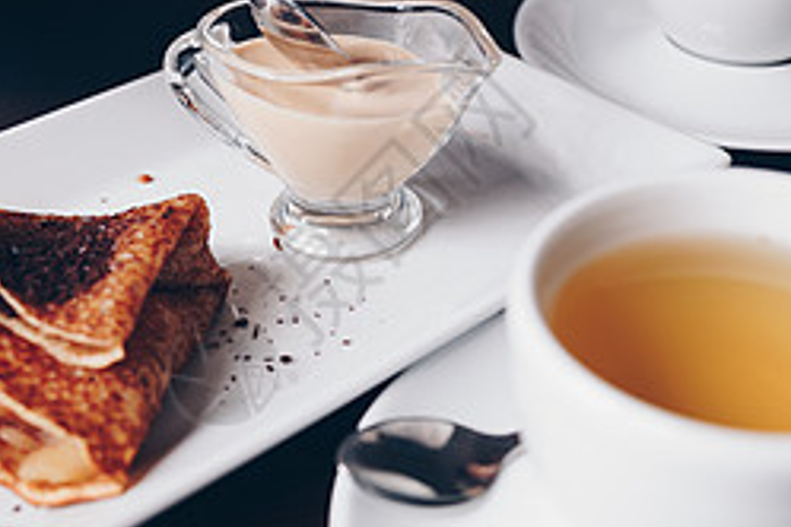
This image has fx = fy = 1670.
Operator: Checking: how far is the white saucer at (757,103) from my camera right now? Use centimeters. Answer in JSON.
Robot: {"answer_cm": 56.6}
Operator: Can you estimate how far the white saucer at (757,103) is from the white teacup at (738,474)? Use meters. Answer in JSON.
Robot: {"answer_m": 0.278}
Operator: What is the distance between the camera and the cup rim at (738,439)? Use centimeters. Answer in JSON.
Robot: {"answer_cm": 31.1}
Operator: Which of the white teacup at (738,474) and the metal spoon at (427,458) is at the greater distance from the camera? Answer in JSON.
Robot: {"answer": "metal spoon"}
